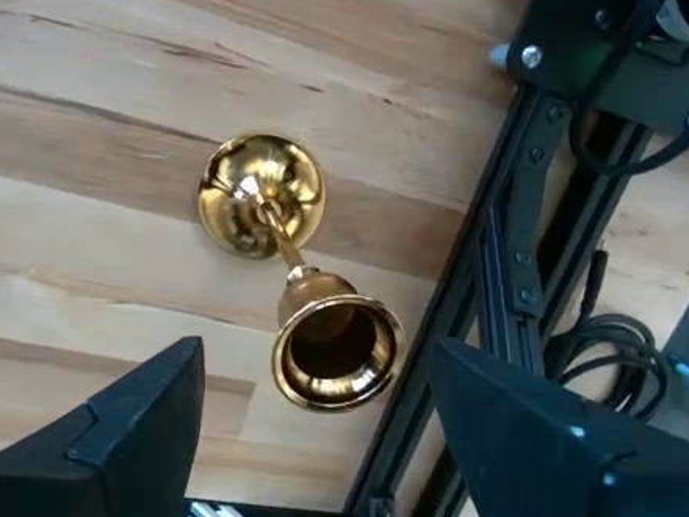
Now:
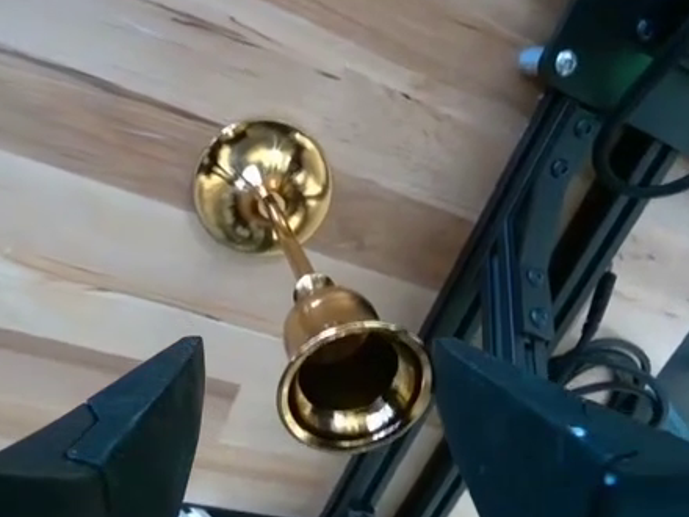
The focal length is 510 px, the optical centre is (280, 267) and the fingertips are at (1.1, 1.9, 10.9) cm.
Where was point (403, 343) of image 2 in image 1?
[376, 312]
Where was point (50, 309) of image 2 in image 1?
[75, 323]
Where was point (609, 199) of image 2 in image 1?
[592, 180]
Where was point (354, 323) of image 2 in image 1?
[334, 297]
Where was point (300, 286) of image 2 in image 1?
[291, 276]
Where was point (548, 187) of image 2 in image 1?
[528, 173]
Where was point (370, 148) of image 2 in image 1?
[358, 151]
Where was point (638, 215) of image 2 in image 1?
[620, 192]
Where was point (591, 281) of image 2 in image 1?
[582, 259]
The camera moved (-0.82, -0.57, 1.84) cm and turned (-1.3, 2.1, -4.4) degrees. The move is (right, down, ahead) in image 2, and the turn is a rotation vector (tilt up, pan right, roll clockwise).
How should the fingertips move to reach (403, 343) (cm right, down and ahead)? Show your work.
Match in image 1: (376, 312)
Lens distortion: small
Without the rotation = (376, 312) rotated by (1.3, -2.1, 4.4) degrees = (353, 307)
Disparity in x = 353 - 403 = -50 px
Pixels from centre = 353 - 280 = 73 px
Depth = (focal length · move right - pixels from centre · move ahead) / disparity = (510 · (-0.82) - 73 · 1.84) / (-50) = (-418.2 - 134.32) / (-50) = -552.52 / (-50) = 11.1 cm
Right of the camera = (x - centre x) · depth / focal length = (403 - 280) · 11.1 / 510 = 2.7 cm
Down from the camera = (y - centre y) · depth / focal length = (343 - 267) · 11.1 / 510 = 1.7 cm
Offset = (right, down, depth) - fingertips = (2.7, 1.7, 11.1) - (1.1, 1.9, 10.9) = (1.6, -0.2, 0.2) cm
Between the fingers? yes
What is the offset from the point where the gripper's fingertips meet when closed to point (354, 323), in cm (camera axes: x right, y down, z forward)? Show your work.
Match in image 1: (334, 297)
Lens distortion: small
Without the rotation = (334, 297) rotated by (1.3, -2.1, 4.4) degrees = (313, 289)
Disparity in x = 313 - 354 = -41 px
Pixels from centre = 313 - 280 = 33 px
Depth = (focal length · move right - pixels from centre · move ahead) / disparity = (510 · (-0.82) - 33 · 1.84) / (-41) = (-418.2 - 60.72) / (-41) = -478.92 / (-41) = 11.7 cm
Right of the camera = (x - centre x) · depth / focal length = (354 - 280) · 11.7 / 510 = 1.7 cm
Down from the camera = (y - centre y) · depth / focal length = (323 - 267) · 11.7 / 510 = 1.3 cm
Offset = (right, down, depth) - fingertips = (1.7, 1.3, 11.7) - (1.1, 1.9, 10.9) = (0.6, -0.6, 0.8) cm
Between the fingers? maybe
